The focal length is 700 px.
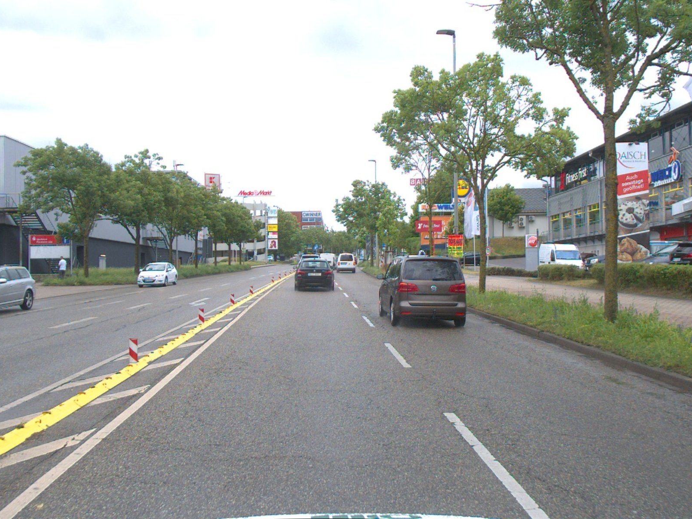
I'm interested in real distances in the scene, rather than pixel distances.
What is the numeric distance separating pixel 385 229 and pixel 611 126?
4951 centimetres

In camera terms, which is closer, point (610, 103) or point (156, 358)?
point (156, 358)

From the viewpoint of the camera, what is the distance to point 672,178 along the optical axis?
177 ft

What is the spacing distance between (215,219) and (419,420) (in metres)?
66.1

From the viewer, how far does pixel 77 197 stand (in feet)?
140

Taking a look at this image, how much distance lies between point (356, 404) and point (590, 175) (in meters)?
70.9

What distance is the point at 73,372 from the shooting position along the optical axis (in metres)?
9.79

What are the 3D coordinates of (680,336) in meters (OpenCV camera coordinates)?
(5.18, 1.14, 10.97)

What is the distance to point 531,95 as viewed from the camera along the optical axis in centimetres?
2307

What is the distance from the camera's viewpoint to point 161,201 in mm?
51784

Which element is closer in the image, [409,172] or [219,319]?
[219,319]

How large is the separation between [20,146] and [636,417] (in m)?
61.7

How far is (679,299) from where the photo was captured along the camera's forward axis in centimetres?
2052

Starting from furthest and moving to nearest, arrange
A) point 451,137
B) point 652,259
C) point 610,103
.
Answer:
1. point 652,259
2. point 451,137
3. point 610,103

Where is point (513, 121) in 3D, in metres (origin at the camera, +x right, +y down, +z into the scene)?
(5.14, -4.04, 21.57)

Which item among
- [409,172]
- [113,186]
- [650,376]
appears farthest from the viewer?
[113,186]

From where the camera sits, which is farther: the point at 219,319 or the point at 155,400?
the point at 219,319

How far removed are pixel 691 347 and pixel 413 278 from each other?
6.34m

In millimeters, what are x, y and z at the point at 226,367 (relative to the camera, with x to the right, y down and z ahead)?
(-1720, 1490, 10057)

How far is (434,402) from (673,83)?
852 cm

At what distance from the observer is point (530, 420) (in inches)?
271

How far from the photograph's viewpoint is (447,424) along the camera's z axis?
6.72 m

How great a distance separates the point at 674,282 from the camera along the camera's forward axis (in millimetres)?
22971
